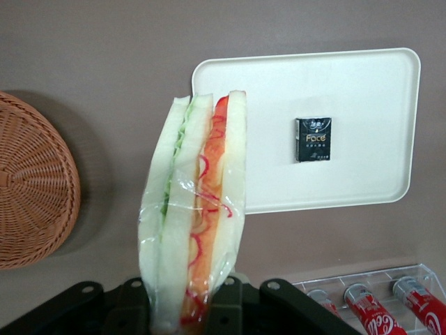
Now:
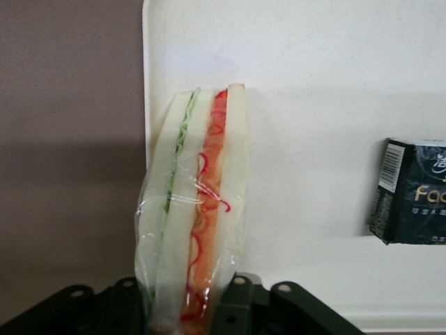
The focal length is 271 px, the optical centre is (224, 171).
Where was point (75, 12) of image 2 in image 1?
[164, 82]
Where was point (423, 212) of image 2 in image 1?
[310, 146]
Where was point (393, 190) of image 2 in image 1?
[298, 139]
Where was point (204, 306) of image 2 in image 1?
moved
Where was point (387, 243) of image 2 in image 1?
[299, 162]
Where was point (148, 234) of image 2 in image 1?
moved
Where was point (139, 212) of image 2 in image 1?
moved
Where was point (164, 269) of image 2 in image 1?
moved
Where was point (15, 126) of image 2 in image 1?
[141, 129]
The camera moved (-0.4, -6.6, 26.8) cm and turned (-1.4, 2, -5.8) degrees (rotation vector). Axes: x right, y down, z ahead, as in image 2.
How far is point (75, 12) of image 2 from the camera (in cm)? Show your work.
In image 1: (164, 82)
Lens distortion: small
Corrected for the turn = (164, 82) rotated by (1.4, -2, 5.8) degrees = (163, 68)
Disparity in x = 163 - 75 = 88 px
Pixels from centre = 163 - 224 = -61 px
Depth = (focal length * move right - pixels from centre * move ahead) / disparity = (271 * (-0.4) - (-61) * 26.8) / 88 = (-108.4 - (-1634.8)) / 88 = 1526.4 / 88 = 17.3 cm
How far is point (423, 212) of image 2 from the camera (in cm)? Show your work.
In image 1: (310, 146)
Lens distortion: small
Corrected for the turn = (310, 146) rotated by (1.4, -2, 5.8) degrees = (302, 148)
Disparity in x = 302 - 423 = -121 px
Pixels from centre = 302 - 224 = 78 px
Depth = (focal length * move right - pixels from centre * move ahead) / disparity = (271 * (-0.4) - 78 * 26.8) / (-121) = (-108.4 - 2090.4) / (-121) = -2198.8 / (-121) = 18.2 cm
